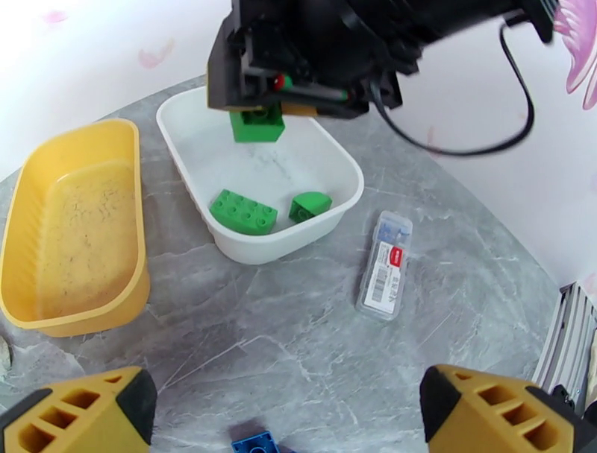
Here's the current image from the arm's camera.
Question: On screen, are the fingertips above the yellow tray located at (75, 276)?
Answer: No

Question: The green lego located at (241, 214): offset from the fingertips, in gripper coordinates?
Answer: Left 4.8 centimeters, down 4.0 centimeters and forward 22.4 centimeters

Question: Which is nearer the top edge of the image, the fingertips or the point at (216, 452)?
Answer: The fingertips

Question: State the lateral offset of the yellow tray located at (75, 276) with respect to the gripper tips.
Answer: Left 22.1 centimeters

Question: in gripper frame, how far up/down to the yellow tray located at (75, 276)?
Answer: Down 7.5 centimeters

